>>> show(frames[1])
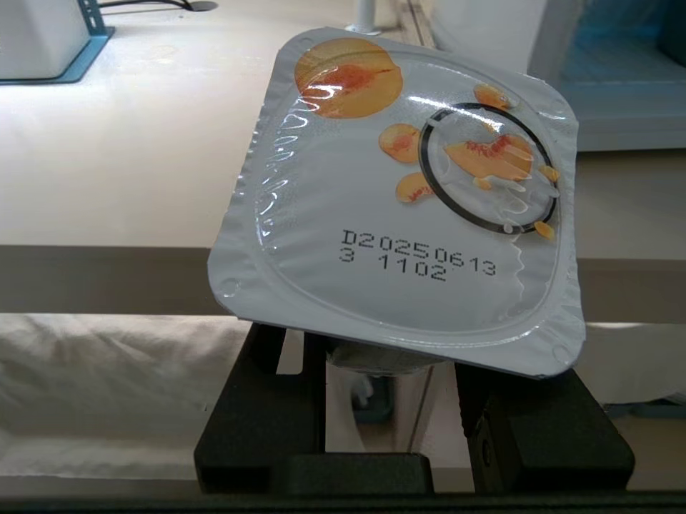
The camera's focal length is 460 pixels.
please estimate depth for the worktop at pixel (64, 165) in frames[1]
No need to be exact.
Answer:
Roughly 46 centimeters from the viewpoint.
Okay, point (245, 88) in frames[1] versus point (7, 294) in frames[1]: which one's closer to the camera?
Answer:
Closer: point (7, 294) in frames[1]
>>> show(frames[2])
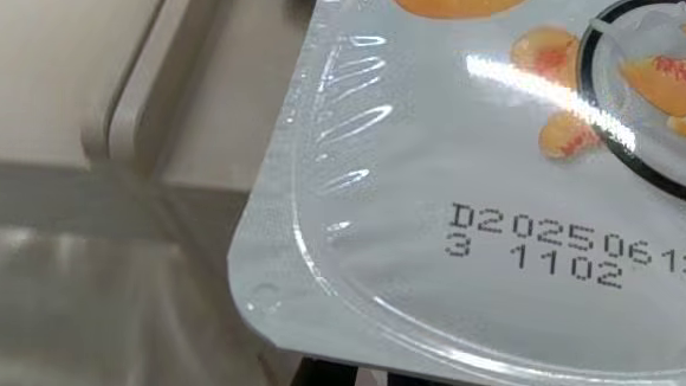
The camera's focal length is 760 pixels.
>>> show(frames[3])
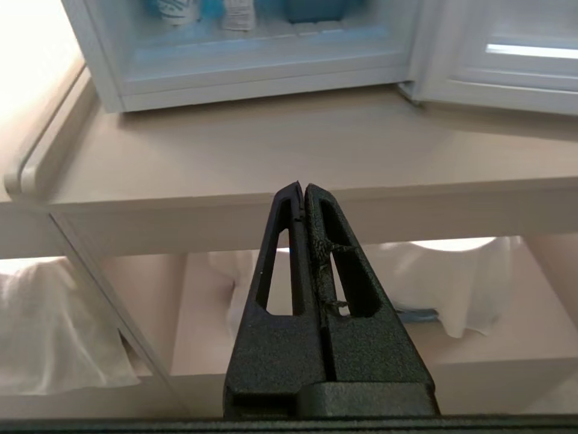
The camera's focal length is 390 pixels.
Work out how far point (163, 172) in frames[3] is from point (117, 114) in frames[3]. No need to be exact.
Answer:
The distance is about 13 centimeters.
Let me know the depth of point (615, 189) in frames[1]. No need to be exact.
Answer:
Close to 44 centimeters.
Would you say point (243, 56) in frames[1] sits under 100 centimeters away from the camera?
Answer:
yes
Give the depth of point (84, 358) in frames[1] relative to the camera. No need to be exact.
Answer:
Its depth is about 70 centimeters.
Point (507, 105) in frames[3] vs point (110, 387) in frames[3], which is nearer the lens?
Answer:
Point (507, 105) in frames[3], I think.
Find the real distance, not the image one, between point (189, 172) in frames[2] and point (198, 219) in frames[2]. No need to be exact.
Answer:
Around 5 centimeters.
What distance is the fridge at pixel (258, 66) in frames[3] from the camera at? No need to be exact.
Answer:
Roughly 44 centimeters from the viewpoint.
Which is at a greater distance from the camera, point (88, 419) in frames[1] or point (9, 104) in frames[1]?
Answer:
Point (88, 419) in frames[1] is the more distant one.
